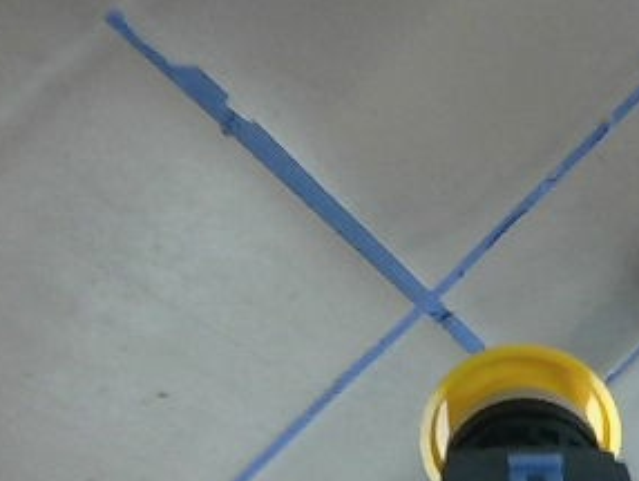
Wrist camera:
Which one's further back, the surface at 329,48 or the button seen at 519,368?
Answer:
The surface at 329,48
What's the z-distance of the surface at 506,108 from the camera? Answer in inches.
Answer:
18.8in
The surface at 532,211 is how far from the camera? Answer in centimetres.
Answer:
53.9cm
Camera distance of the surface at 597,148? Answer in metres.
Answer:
0.536m
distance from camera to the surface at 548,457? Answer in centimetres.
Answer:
15.7cm
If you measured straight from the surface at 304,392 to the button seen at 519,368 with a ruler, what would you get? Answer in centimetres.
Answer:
33.4cm
